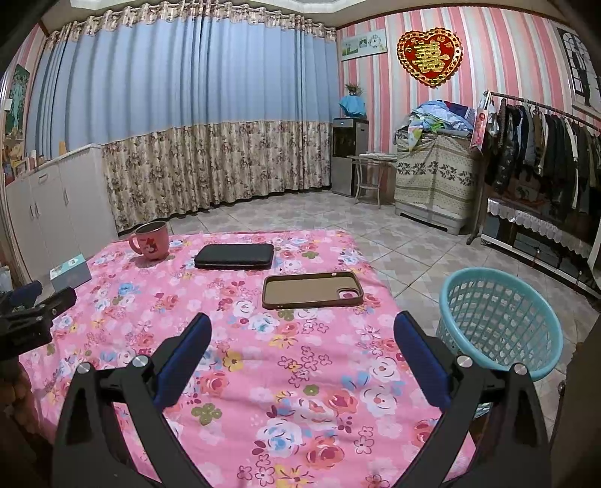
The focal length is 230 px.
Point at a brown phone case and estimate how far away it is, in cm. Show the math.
Pixel: (313, 290)
Endpoints: (262, 292), (362, 288)
Size in pixels = sqrt((362 - 262)^2 + (292 - 288)^2) = 100 px
Actual size ≈ 15.7 cm
Depth = focal length * actual size / size in pixels = 230 * 15.7 / 100 = 36.1 cm
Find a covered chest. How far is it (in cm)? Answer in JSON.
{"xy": [436, 176], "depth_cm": 173.4}
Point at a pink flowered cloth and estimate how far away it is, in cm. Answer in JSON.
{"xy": [263, 375], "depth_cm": 21.0}
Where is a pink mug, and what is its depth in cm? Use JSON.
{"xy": [150, 240], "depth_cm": 41.7}
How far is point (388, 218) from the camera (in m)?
2.111
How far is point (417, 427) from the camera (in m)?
0.146
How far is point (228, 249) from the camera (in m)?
0.463
